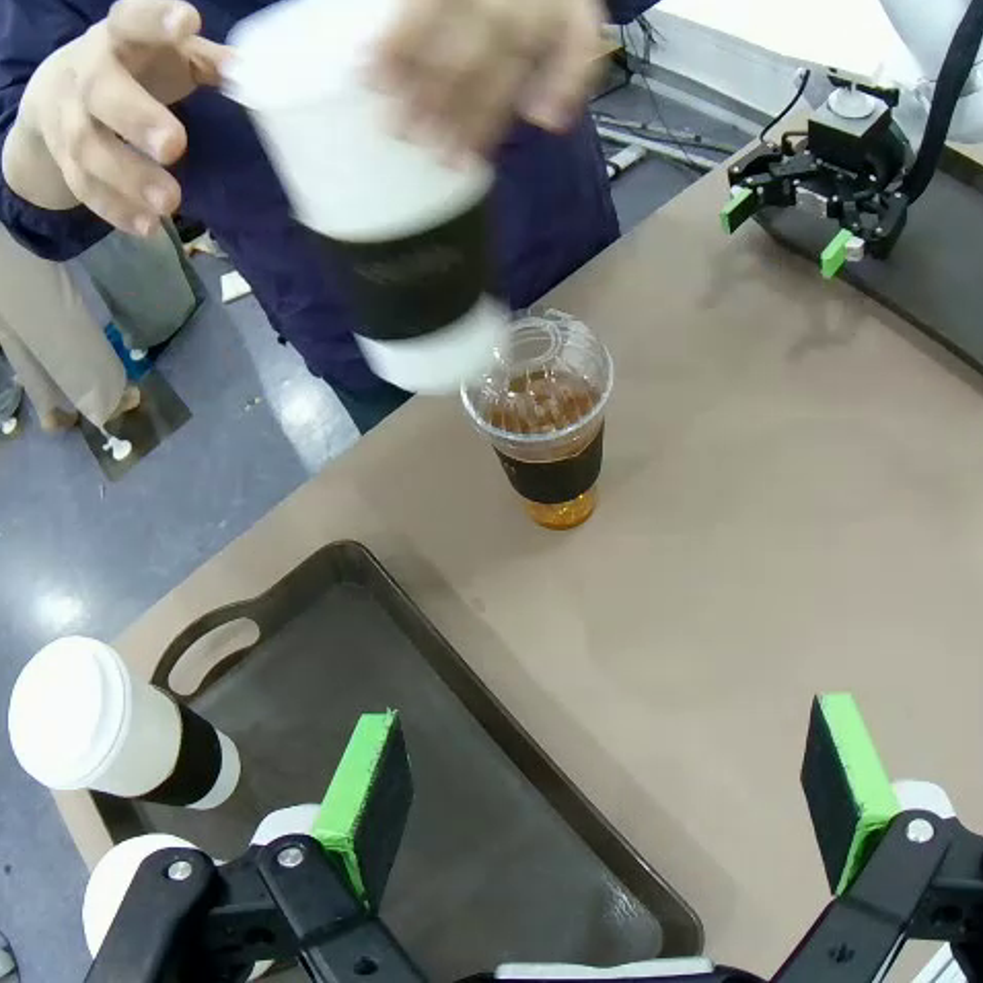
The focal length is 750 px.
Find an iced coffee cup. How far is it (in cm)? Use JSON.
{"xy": [537, 402], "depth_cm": 43.5}
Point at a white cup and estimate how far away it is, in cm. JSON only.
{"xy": [93, 726], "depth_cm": 35.5}
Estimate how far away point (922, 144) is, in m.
0.463
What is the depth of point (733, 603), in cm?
49.0
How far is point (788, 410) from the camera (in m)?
0.553
